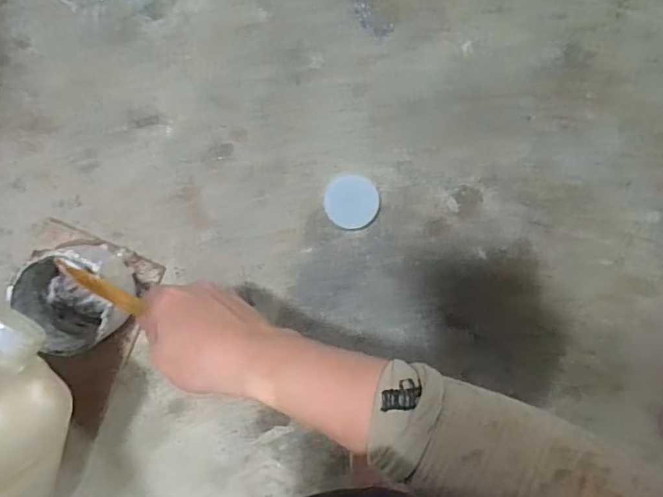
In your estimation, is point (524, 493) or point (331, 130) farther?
point (331, 130)

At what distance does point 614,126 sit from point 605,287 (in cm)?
14.3

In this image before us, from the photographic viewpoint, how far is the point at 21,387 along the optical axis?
1.049 feet

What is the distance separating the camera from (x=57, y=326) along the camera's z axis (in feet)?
1.455

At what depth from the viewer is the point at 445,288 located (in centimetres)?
46.0

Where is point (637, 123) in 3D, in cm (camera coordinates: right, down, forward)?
(26.7, -10.9, 44.3)

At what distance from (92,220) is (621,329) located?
0.487m

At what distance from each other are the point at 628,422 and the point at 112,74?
1.831 feet

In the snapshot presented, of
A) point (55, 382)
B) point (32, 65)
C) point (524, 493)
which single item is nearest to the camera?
point (524, 493)

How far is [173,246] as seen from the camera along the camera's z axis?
1.480 feet

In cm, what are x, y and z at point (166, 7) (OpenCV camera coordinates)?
(-13.8, -20.1, 42.4)

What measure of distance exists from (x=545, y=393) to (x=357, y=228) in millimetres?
234

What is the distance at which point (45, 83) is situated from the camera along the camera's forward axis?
1.431ft

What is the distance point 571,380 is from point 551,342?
0.042 meters

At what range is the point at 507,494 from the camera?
9.44 inches

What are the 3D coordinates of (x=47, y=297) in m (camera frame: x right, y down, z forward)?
(-0.248, 0.042, 0.444)

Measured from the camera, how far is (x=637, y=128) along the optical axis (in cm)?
44.3

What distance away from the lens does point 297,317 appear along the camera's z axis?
18.03 inches

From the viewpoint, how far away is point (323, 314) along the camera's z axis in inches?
18.04

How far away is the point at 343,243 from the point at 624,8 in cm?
31.4

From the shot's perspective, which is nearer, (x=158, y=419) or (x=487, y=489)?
(x=487, y=489)

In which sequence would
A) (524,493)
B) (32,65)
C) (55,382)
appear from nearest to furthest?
(524,493)
(55,382)
(32,65)

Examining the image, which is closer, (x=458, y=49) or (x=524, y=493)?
(x=524, y=493)
